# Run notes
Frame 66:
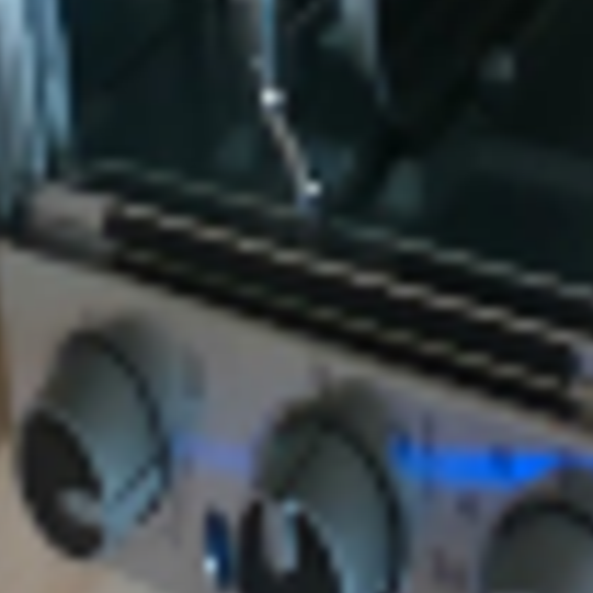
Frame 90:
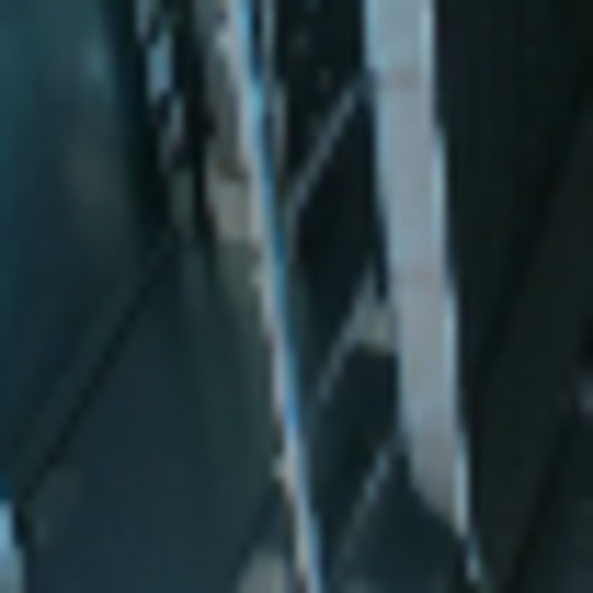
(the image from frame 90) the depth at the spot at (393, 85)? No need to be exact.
208 millimetres

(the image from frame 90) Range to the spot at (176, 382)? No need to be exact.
282 millimetres

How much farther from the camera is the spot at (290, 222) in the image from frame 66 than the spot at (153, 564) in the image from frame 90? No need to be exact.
80 millimetres

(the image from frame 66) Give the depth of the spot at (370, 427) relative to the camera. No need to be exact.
317 millimetres

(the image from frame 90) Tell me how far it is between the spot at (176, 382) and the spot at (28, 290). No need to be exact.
35 millimetres

